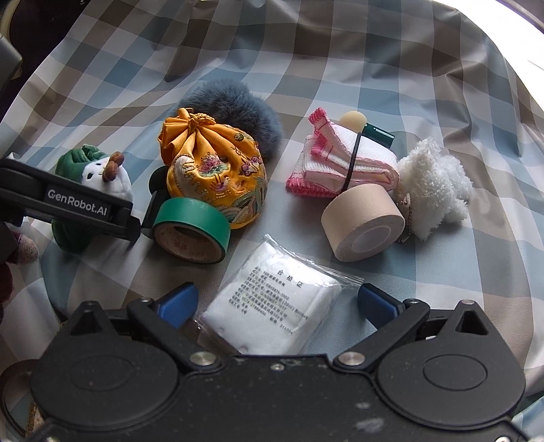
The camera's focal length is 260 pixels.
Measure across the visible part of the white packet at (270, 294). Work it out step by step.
Physical size: about 5.2 cm
Endpoints: (240, 268), (315, 333)
Size in the image = sqrt((315 - 240)^2 + (333 - 268)^2) = 99 px
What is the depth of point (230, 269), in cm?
16.0
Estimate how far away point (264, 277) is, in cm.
12.8
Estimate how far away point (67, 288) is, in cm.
15.4
